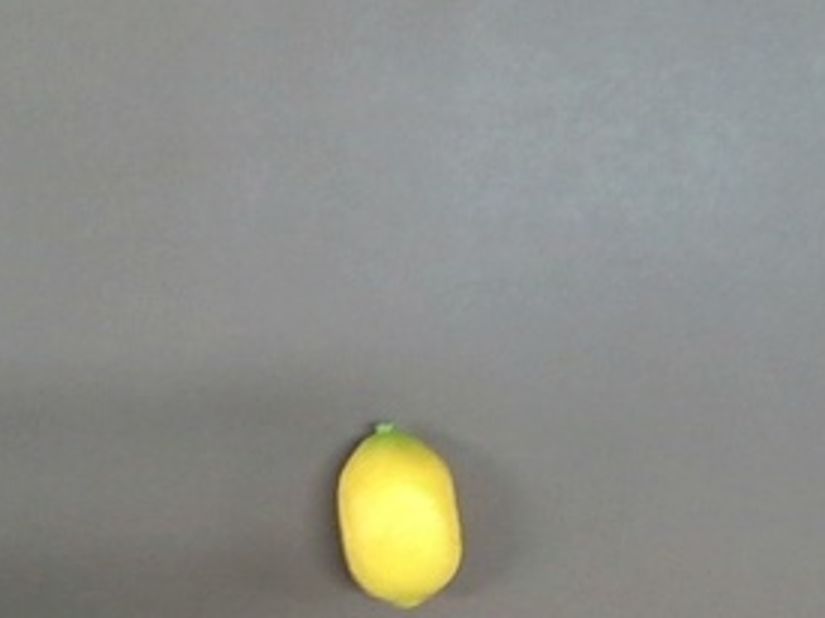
Taking its longest dimension, the small oval yellow lemon at pixel x=397, y=484 measures about 4 inches.
The small oval yellow lemon at pixel x=397, y=484 is roughly 2 inches across.
